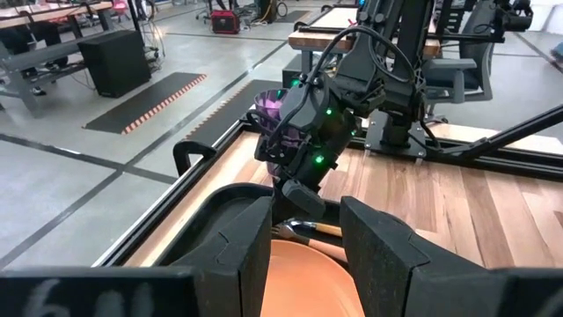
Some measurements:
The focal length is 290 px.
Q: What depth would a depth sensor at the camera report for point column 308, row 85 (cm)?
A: Judging by eye, point column 308, row 85 is 35.0 cm from the camera.
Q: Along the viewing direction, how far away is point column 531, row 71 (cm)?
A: The depth of point column 531, row 71 is 330.8 cm.
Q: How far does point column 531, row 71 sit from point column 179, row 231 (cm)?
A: A straight line from point column 179, row 231 to point column 531, row 71 would be 436.1 cm long.
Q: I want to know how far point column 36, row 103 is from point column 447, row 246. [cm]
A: A straight line from point column 36, row 103 to point column 447, row 246 would be 370.8 cm long.
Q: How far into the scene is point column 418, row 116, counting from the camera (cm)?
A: Point column 418, row 116 has a depth from the camera of 56.8 cm.
